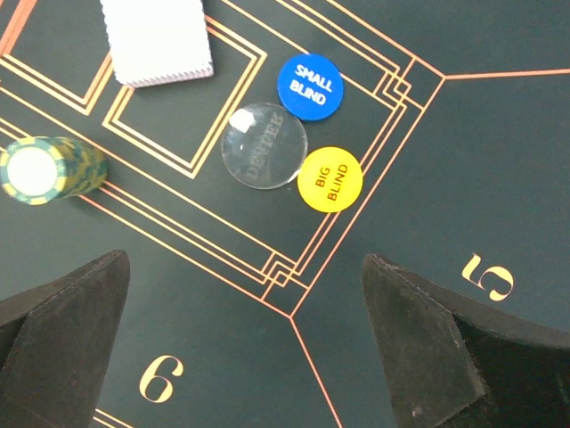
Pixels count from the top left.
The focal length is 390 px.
the blue button disc seen at (311, 82) distance from lens (meters):
0.279
object width the blue button disc seen at (311, 82) (meters):
0.048
